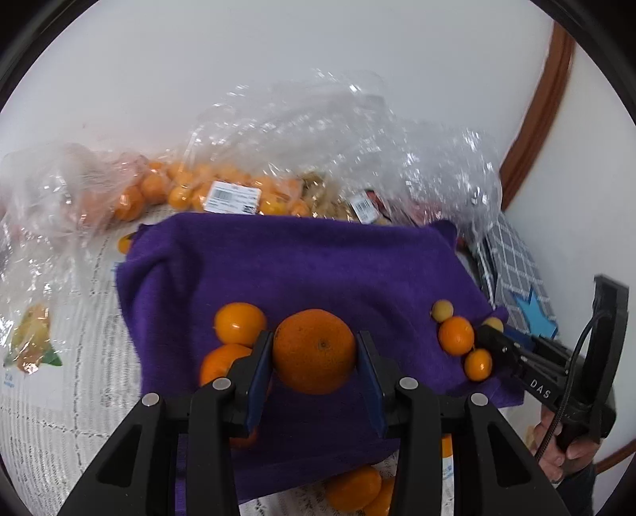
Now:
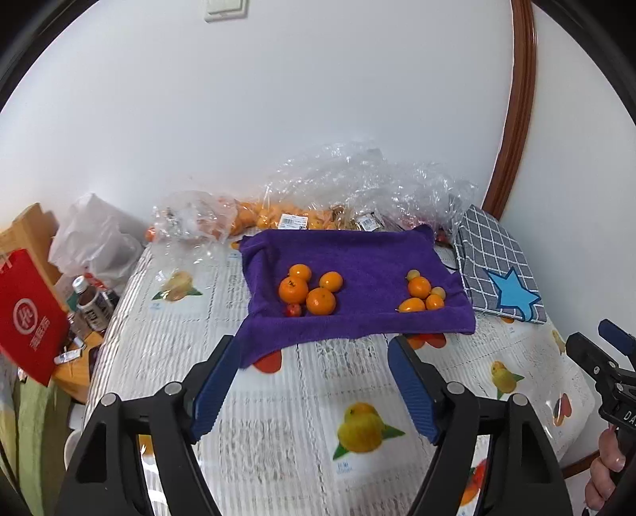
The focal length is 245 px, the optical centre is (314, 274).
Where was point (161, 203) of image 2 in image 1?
[24, 173]
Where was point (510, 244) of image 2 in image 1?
[525, 253]
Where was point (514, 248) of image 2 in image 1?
[529, 259]
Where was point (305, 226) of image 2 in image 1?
[254, 207]
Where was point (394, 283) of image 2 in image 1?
[415, 326]
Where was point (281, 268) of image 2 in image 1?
[204, 303]
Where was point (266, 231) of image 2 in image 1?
[179, 216]
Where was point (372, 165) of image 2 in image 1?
[372, 117]
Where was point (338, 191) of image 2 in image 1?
[315, 150]
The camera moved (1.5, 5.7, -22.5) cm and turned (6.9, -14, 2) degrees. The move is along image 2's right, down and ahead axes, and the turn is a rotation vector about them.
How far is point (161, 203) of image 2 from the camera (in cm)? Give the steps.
Match in image 1: (24, 173)
Lens distortion: too large to triangulate
Depth by eye ≈ 40.0 cm
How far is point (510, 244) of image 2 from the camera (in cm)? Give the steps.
Match in image 1: (525, 253)
Lens distortion: too large to triangulate
Depth by eye ≈ 48.4 cm
